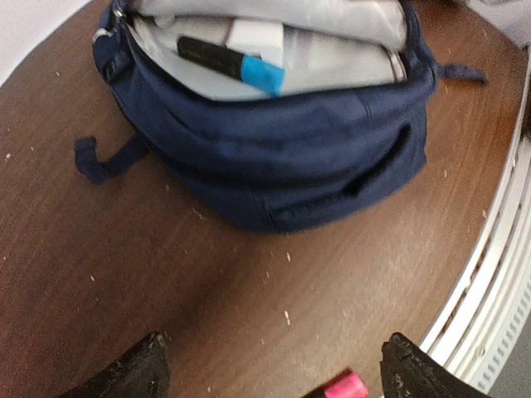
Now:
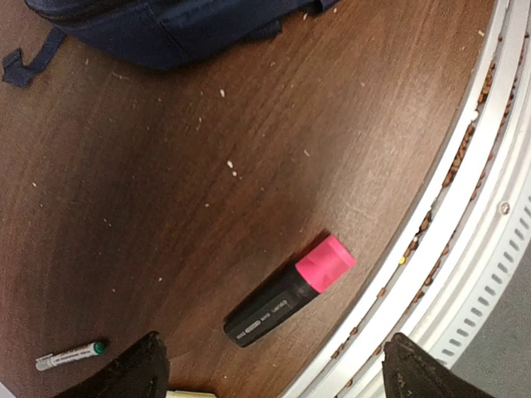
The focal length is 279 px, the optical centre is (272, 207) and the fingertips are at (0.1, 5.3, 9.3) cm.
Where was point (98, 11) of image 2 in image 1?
[219, 180]
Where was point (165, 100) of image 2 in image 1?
[239, 251]
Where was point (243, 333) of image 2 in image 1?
out of view
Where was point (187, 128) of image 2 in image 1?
[256, 280]
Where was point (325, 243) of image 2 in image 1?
[348, 378]
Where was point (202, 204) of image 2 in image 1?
[259, 341]
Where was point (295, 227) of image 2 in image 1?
[327, 364]
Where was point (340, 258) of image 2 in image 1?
[357, 389]
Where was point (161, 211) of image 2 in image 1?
[222, 339]
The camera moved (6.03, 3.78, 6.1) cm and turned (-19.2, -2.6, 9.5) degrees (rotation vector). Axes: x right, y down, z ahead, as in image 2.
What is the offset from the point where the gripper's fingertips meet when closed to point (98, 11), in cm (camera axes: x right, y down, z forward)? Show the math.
Same point in image 1: (219, 180)
Lens distortion: too large to triangulate
Depth by eye: about 10.8 cm
Right of the camera: about -9.7 cm
Down from the camera: about -11.0 cm
From the fingertips = (right, down, depth) - fingertips = (-9.7, -11.0, 10.8) - (0.1, 5.3, 9.3) = (-9.8, -16.3, 1.5) cm
Would the fingertips close on that exact spot? no
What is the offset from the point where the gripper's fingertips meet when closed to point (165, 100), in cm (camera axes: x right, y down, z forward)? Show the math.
Same point in image 1: (239, 251)
Lens distortion: too large to triangulate
Depth by eye: about 18.3 cm
Right of the camera: about -7.8 cm
Down from the camera: about -7.8 cm
From the fingertips = (right, down, depth) - fingertips = (-7.8, -7.8, 18.3) - (0.1, 5.3, 9.3) = (-7.9, -13.1, 9.0) cm
Would the fingertips close on that exact spot? no
